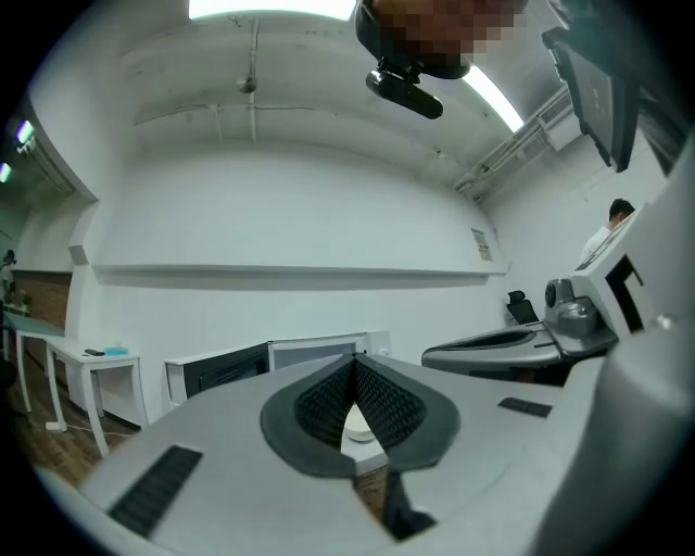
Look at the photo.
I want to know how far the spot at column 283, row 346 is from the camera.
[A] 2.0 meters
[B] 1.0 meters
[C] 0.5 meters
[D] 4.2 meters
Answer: [C] 0.5 meters
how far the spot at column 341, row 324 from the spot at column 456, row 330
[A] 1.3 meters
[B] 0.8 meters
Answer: [A] 1.3 meters
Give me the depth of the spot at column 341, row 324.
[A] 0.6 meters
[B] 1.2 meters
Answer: [B] 1.2 meters
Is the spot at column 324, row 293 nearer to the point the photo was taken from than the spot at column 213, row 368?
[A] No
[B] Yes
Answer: [A] No
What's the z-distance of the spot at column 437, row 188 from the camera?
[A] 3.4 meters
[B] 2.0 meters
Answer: [B] 2.0 meters
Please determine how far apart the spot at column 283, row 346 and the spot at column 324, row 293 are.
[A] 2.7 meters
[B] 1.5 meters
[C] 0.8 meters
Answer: [C] 0.8 meters
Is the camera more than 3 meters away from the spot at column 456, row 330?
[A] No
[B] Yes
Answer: [A] No
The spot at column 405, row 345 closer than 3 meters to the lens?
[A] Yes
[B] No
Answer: [A] Yes
